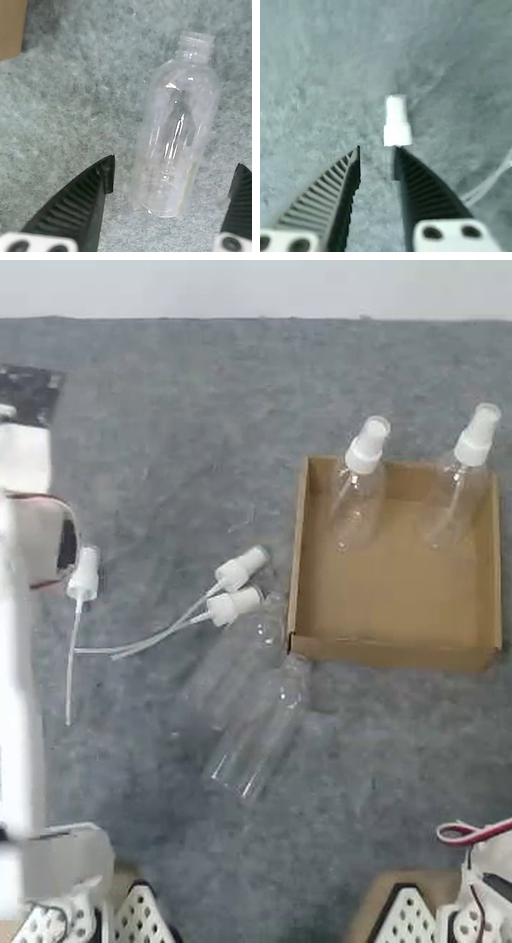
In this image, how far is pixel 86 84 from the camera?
161 mm

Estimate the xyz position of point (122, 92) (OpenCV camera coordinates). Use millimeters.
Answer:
(-2, -23, 163)

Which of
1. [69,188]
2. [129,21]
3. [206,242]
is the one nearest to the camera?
[69,188]

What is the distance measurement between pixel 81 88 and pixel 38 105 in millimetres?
33

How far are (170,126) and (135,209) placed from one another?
81 millimetres

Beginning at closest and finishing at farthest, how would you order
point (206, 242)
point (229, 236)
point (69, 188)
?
1. point (229, 236)
2. point (69, 188)
3. point (206, 242)

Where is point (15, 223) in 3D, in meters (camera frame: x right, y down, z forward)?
(-0.094, 0.083, 0.208)

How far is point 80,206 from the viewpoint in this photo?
0.314ft

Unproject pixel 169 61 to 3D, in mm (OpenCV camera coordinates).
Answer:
(29, -43, 154)

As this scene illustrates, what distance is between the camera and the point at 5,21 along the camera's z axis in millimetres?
125

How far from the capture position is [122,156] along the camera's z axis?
0.182 metres

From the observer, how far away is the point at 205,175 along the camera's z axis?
0.615 ft

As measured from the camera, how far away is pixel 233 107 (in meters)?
0.165

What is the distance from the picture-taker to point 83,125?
17.3cm

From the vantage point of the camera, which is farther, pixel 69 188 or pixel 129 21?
pixel 129 21

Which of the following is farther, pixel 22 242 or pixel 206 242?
pixel 206 242

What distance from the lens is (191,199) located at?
19.7 cm

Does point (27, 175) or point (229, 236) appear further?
point (27, 175)

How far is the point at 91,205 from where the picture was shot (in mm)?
98

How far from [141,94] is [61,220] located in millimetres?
100

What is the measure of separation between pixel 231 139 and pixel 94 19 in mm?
127

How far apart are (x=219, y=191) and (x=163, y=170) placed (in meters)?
0.053

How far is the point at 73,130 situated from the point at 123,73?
0.183ft
